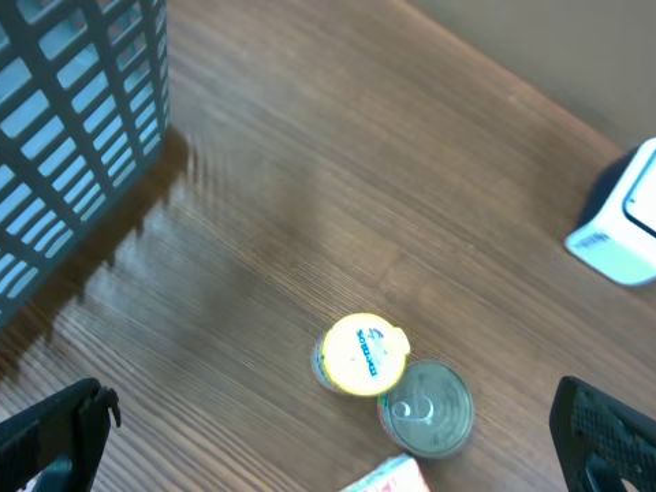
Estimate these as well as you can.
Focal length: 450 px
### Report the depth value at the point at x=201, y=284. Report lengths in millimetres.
392

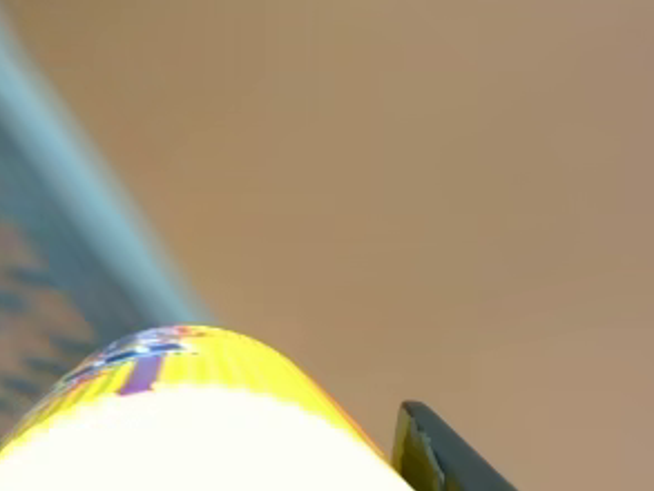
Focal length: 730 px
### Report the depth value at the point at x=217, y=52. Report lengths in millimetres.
550

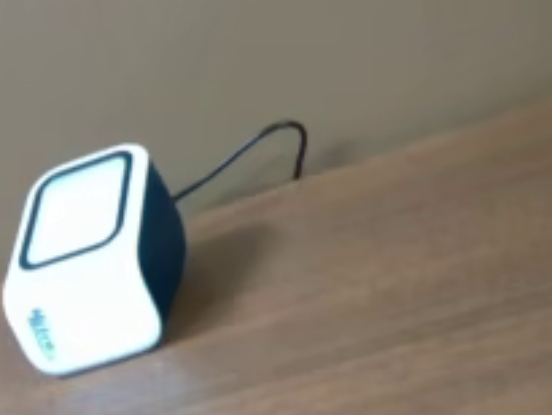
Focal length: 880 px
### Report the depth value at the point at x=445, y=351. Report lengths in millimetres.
409

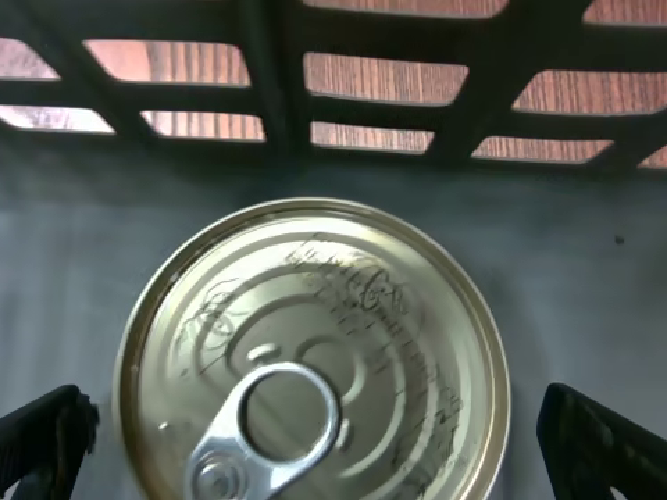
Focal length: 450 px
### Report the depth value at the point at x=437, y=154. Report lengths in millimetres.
118

